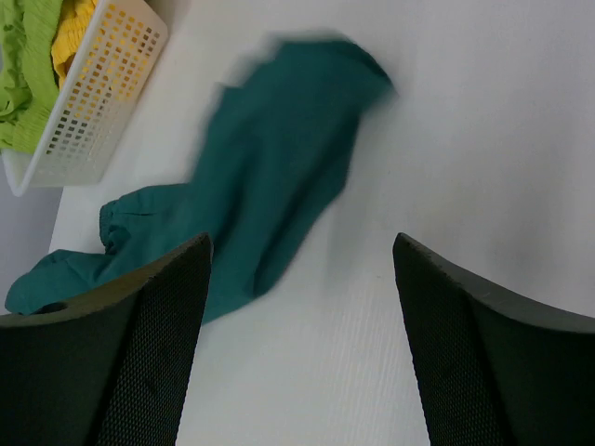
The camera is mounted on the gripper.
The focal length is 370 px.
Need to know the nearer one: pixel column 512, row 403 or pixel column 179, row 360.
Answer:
Pixel column 512, row 403
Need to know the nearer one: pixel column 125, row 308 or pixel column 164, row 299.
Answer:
Pixel column 125, row 308
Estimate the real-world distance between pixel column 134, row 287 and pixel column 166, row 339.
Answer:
About 2.3cm
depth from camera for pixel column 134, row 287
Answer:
About 9.1cm
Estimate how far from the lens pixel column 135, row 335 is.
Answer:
About 8.8cm
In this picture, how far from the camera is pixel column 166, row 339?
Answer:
About 10.5cm
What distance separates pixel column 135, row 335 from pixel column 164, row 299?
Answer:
About 1.7cm
